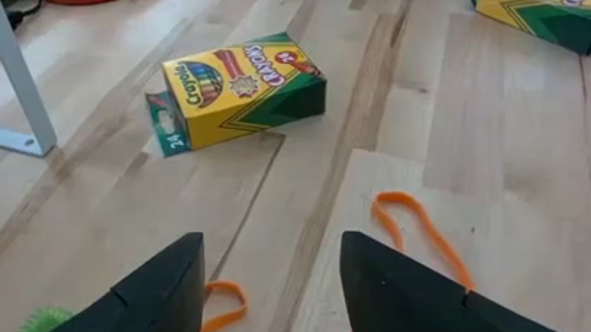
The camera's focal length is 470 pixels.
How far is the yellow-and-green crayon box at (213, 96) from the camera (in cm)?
33.1
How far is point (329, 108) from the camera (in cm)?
32.8
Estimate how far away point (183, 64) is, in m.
0.333
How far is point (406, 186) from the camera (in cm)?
27.0
